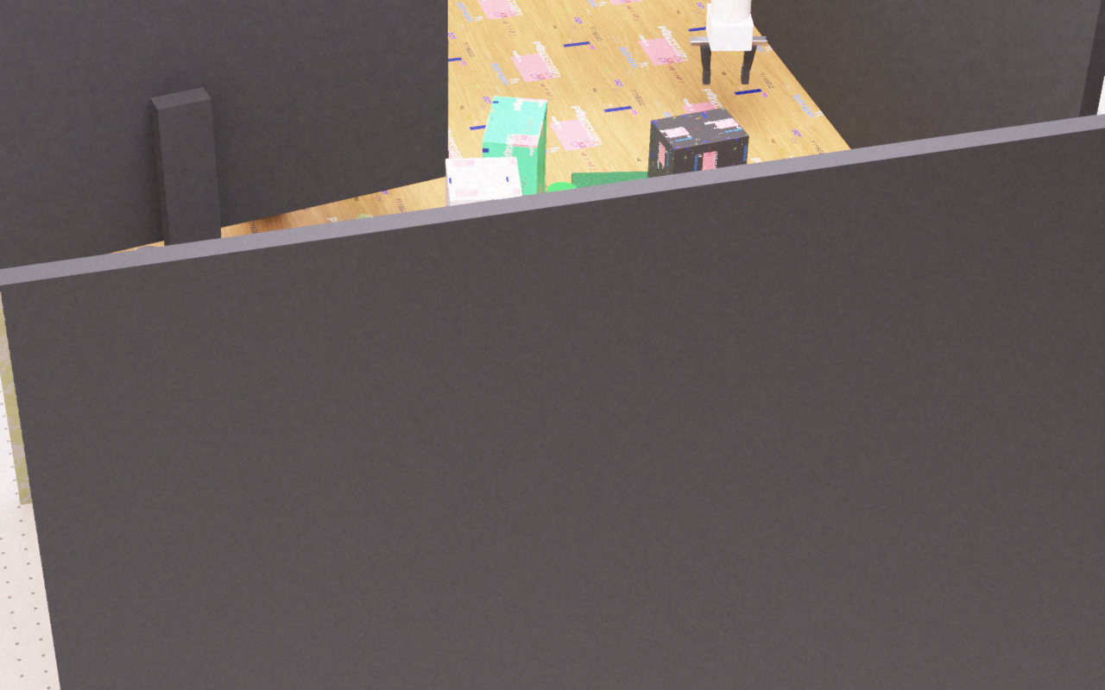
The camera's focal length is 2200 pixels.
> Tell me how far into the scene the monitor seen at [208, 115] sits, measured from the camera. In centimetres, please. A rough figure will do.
221 centimeters.
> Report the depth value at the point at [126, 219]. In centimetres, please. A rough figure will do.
226 centimeters.
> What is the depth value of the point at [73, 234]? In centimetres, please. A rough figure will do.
225 centimeters.
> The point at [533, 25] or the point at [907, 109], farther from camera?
The point at [533, 25].
